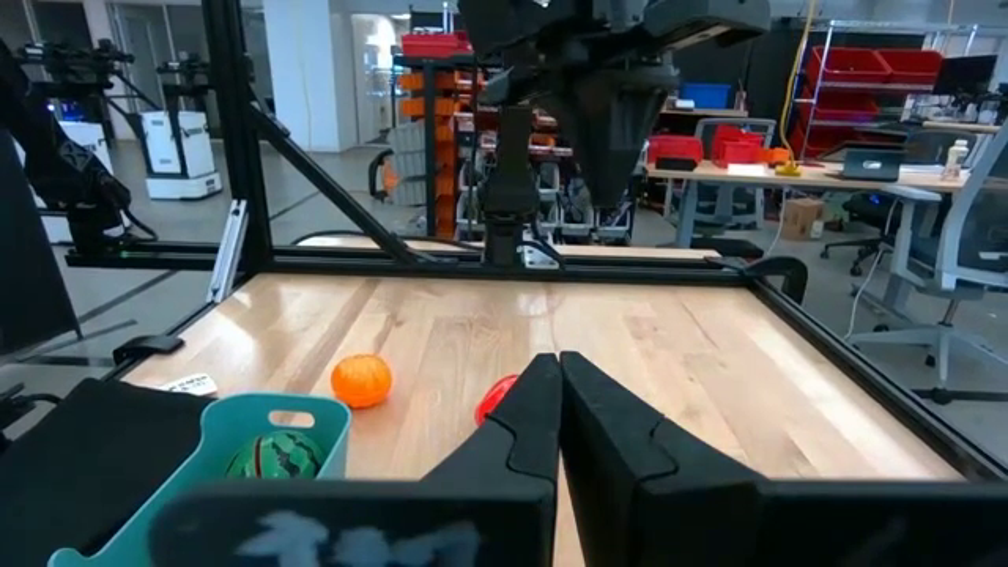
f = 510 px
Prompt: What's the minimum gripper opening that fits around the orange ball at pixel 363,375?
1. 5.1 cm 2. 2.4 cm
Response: 1

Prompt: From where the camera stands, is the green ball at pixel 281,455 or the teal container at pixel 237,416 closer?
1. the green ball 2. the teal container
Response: 1

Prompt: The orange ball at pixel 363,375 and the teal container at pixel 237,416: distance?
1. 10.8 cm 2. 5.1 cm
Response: 1

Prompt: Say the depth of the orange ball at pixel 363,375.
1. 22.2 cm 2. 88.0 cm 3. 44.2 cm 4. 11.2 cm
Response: 3

